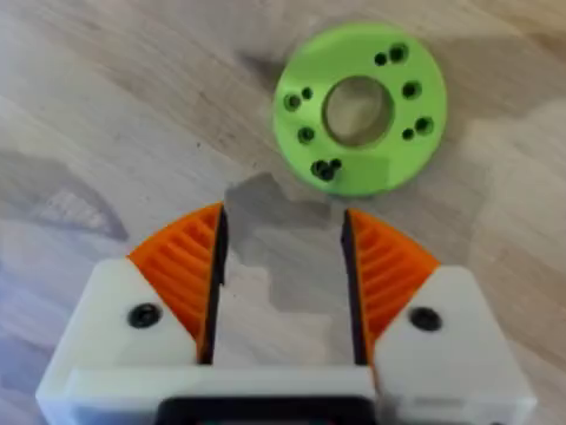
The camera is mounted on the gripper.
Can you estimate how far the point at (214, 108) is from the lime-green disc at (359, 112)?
3.3 inches
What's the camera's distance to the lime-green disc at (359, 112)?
9.6 inches
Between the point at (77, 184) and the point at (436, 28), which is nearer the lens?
The point at (436, 28)
